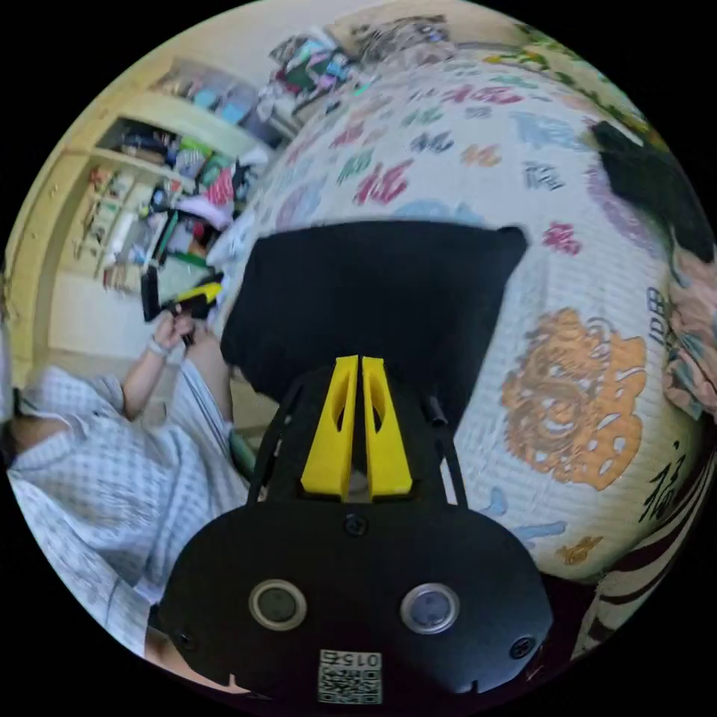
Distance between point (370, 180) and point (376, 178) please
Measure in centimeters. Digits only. 1.3
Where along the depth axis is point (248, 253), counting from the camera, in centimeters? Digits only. 51.8
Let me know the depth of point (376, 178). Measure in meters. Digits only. 0.277
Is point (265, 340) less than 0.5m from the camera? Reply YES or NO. YES
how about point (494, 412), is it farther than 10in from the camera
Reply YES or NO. NO
